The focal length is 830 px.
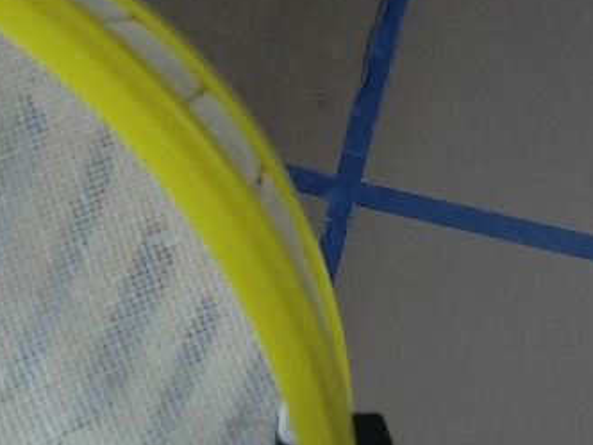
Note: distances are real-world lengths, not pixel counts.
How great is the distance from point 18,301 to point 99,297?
0.015 m

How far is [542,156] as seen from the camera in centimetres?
31.7

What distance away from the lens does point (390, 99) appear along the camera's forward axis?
313 mm

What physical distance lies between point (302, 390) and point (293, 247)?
2.0 centimetres

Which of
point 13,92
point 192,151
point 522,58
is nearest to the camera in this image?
point 192,151

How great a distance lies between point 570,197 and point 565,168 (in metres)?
0.012

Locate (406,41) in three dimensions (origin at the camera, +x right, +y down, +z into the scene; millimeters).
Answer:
(41, -67, 306)

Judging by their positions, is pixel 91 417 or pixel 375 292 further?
pixel 375 292

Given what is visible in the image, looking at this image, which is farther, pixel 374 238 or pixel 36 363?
pixel 374 238

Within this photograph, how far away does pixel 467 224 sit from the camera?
0.327 m

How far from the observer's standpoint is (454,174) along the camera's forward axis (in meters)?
0.321

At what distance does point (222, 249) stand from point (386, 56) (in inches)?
8.48

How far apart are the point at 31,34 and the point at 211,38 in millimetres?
215

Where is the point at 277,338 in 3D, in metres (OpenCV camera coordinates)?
(-0.003, 0.015, 0.112)

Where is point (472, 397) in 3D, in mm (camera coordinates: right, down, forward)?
(72, 72, 350)

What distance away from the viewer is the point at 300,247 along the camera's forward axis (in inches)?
5.31

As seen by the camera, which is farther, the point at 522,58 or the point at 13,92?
the point at 522,58

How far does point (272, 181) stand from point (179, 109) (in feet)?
0.105

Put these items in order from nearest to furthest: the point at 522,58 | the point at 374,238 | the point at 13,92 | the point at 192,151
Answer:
the point at 192,151
the point at 13,92
the point at 522,58
the point at 374,238

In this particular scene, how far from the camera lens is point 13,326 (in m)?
0.151

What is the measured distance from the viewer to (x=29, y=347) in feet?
0.496

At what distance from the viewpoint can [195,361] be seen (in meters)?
0.148

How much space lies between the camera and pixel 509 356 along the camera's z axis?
1.128ft
